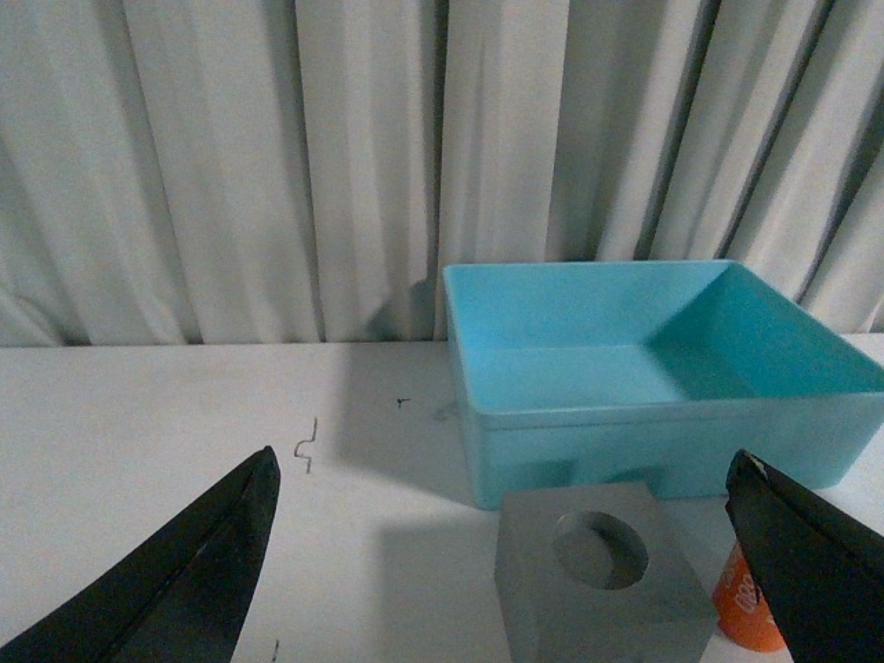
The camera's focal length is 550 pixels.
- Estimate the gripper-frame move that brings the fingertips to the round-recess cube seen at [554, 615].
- Right by 0.045 metres, down by 0.177 metres and forward by 0.084 metres
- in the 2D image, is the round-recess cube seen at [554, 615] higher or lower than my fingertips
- Lower
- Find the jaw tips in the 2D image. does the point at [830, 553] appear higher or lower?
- Lower
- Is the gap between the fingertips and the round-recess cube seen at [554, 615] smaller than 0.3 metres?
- Yes
